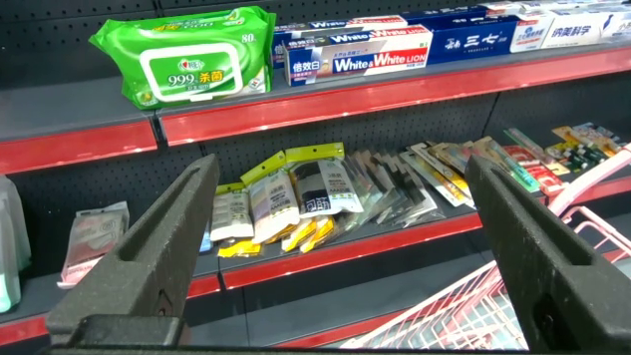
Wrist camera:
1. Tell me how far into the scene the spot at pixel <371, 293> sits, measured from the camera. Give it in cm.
104.4 cm.
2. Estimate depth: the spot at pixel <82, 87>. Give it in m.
I'd say 0.503 m.
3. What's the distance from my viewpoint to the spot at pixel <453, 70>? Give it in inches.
It's about 20.1 in away.
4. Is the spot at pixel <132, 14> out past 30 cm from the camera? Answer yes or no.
Yes
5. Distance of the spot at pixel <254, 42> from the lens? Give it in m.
Close to 0.411 m.
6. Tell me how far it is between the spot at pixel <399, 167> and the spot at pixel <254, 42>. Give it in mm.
Looks like 582 mm.
